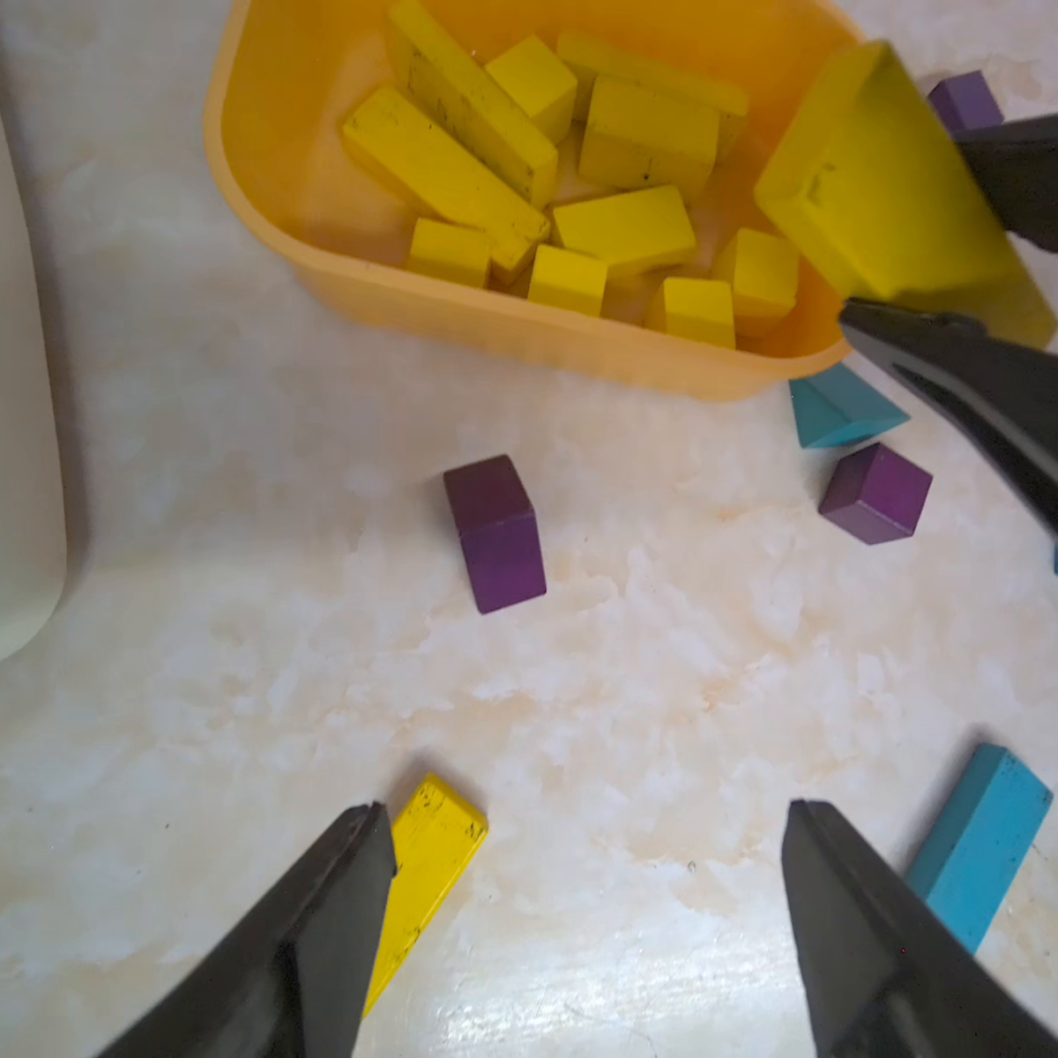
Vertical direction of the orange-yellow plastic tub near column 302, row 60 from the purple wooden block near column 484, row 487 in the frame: up
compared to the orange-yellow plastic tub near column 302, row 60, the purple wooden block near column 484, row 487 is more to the right in this shot.
